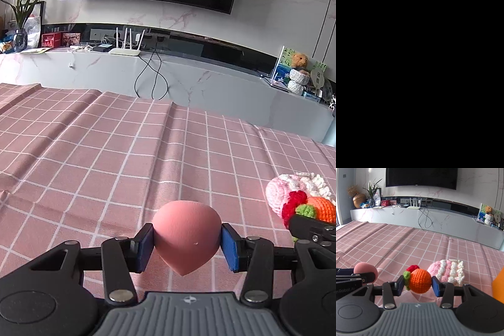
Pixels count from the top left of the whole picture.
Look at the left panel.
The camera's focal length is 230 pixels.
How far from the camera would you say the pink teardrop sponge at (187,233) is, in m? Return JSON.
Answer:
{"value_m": 0.131}
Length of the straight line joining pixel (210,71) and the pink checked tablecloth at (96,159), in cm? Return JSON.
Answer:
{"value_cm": 119.5}
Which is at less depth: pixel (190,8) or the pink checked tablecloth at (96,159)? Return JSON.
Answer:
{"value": "pink checked tablecloth at (96,159)"}
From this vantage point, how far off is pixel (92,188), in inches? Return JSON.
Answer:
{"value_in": 10.0}
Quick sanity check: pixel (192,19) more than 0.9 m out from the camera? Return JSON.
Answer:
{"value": true}
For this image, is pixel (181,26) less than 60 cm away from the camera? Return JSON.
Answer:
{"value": false}
